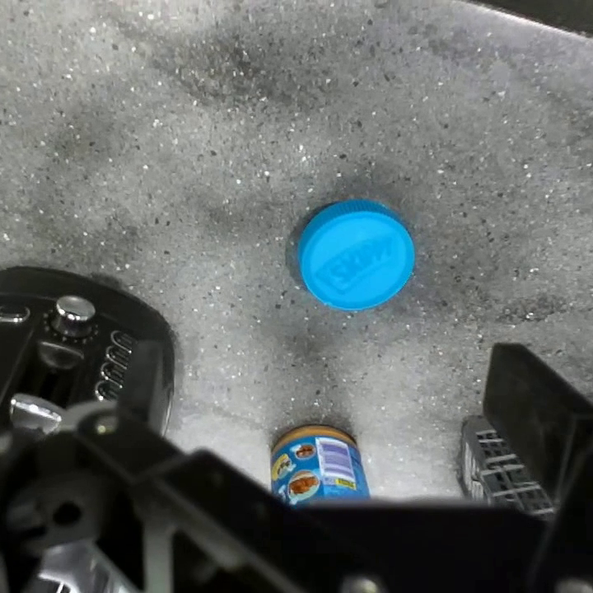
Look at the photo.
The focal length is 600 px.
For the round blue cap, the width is 73 millimeters.
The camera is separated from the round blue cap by 381 millimeters.
